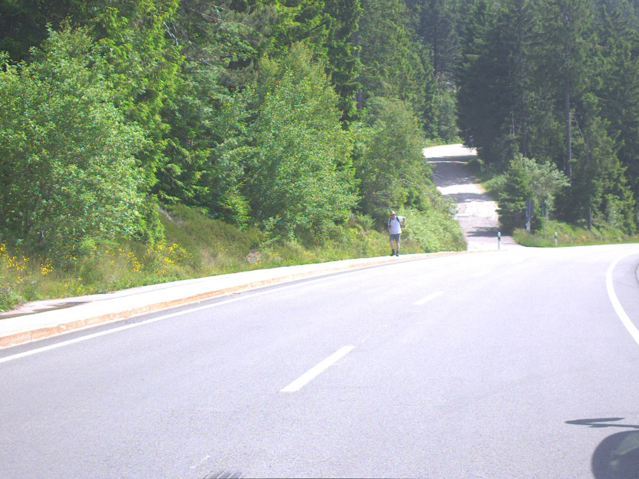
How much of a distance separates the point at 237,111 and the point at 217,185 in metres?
2.73

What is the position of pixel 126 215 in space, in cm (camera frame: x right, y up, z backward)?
(-393, 49, -2775)

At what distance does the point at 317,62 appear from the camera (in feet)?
170

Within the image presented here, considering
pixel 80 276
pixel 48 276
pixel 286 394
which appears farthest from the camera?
pixel 80 276

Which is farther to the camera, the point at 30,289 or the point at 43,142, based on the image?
the point at 43,142

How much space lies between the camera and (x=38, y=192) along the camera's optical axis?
26.8m

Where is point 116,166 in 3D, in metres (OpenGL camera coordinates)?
(-3.89, 1.40, -26.13)

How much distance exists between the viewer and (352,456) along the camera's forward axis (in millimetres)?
8666

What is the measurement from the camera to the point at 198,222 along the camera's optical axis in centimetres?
4094

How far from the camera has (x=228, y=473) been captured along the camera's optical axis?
8.05m

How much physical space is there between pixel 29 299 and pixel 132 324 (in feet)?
14.6

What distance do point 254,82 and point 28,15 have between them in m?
14.4

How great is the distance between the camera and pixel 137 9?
113 ft

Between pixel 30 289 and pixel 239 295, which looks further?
pixel 239 295

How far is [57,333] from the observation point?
16.8 meters

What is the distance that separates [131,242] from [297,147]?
1558 centimetres

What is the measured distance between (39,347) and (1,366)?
193 cm

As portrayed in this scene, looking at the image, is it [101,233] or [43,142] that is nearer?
[43,142]

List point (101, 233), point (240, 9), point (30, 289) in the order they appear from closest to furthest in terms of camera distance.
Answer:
point (30, 289), point (101, 233), point (240, 9)

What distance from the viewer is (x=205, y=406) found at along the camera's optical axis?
35.6ft

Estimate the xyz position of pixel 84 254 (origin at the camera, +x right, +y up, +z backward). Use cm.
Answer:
(-477, -31, -2777)

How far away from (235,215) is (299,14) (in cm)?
1368

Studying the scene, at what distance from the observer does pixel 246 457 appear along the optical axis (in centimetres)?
860
